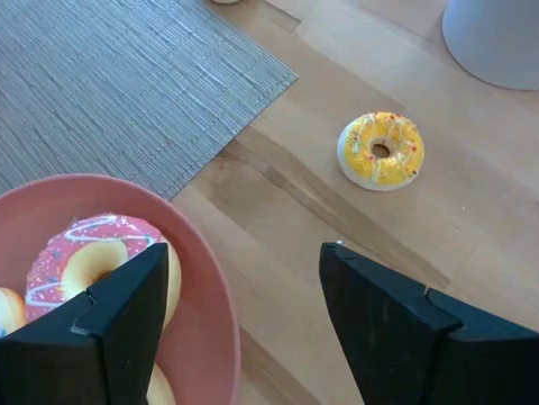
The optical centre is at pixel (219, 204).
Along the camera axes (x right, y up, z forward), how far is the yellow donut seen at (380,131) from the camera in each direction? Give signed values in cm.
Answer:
9.7, 4.3, 21.8
